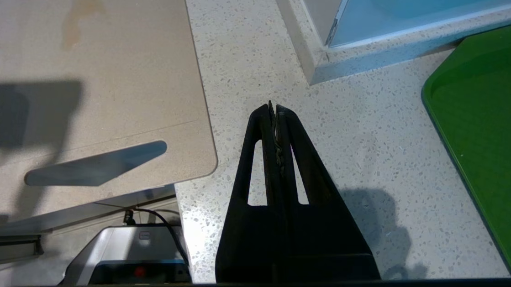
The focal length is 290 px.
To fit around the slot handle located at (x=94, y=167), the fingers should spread 3.3 cm.
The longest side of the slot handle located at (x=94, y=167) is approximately 14.1 cm.
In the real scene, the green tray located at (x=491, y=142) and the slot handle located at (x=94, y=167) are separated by 42.7 cm, point to point.
